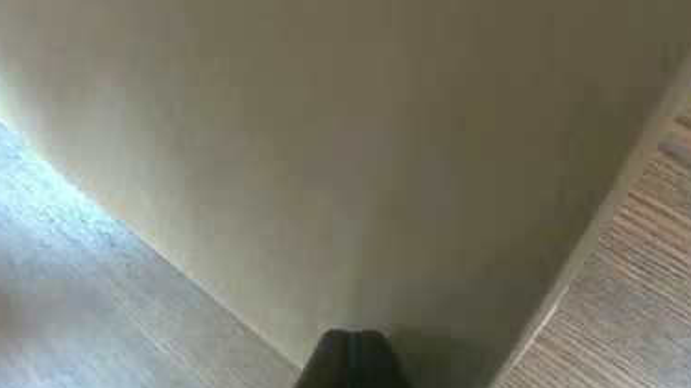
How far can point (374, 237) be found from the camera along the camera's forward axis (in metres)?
0.099

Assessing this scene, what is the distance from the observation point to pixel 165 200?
11.8cm

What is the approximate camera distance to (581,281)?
0.604 ft

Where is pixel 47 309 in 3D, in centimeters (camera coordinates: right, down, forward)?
(-14.5, 5.6, 30.0)

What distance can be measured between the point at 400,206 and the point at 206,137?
0.131 ft

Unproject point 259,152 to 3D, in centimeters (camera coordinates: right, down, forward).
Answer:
(-1.5, -0.8, 10.7)

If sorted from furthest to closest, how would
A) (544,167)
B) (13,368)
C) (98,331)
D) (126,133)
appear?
(13,368)
(98,331)
(126,133)
(544,167)

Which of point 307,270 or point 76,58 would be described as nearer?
point 307,270

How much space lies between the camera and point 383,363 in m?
0.081

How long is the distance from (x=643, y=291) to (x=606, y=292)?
10 mm

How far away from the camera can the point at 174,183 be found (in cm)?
11.7

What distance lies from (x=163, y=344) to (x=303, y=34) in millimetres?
201

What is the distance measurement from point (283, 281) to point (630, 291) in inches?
4.68

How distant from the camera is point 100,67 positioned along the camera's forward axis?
123 mm

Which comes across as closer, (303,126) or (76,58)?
(303,126)

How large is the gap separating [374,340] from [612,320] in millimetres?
121

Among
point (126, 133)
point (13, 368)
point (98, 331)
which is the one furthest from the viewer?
point (13, 368)

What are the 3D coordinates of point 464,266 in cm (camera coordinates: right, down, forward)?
(1.9, 1.1, 9.5)

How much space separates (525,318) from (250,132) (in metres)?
0.056

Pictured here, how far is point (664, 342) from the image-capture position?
175 mm

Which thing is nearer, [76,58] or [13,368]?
[76,58]

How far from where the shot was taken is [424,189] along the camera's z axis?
9.6cm

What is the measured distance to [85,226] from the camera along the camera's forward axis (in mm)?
282
